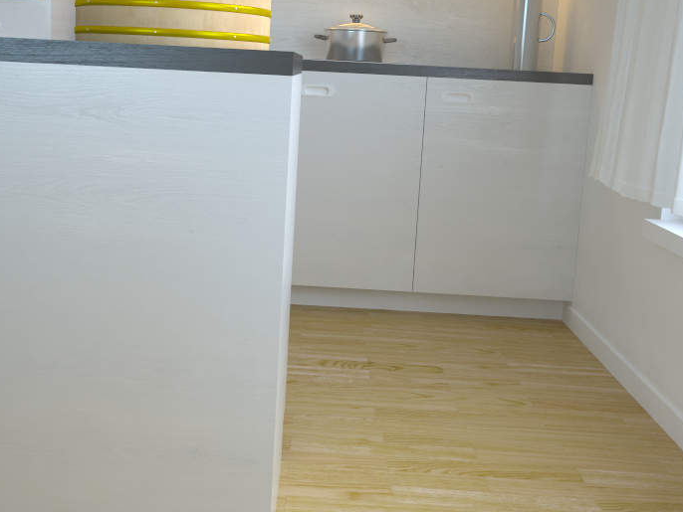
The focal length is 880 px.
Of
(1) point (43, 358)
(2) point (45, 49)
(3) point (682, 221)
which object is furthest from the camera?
(3) point (682, 221)

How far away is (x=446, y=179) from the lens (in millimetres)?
3285

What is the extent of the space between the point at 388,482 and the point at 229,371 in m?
0.68

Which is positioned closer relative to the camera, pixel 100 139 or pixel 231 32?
pixel 100 139

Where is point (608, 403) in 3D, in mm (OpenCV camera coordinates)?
(773, 423, 2653)

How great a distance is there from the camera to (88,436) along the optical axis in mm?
1558

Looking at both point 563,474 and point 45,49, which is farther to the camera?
point 563,474

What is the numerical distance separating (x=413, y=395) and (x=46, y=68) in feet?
5.07

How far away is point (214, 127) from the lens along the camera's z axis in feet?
4.75

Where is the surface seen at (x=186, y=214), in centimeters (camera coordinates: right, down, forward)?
(-26, -7, 148)

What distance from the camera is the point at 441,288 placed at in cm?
337

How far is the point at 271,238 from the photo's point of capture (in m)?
1.49

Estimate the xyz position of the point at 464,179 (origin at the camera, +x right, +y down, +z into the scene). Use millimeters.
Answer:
(455, -286, 3286)

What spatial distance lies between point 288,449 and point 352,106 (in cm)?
146

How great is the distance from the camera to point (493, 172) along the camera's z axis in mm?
3282

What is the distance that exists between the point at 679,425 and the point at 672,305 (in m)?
0.31

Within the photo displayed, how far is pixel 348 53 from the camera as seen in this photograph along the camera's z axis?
11.4ft

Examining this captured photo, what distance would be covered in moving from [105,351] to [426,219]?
1955 mm

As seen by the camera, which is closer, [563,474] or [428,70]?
[563,474]

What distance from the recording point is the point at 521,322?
3426 mm

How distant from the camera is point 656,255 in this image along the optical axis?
2582mm

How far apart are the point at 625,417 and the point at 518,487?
62 centimetres

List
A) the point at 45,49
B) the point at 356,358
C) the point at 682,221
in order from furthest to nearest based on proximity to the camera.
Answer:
1. the point at 356,358
2. the point at 682,221
3. the point at 45,49
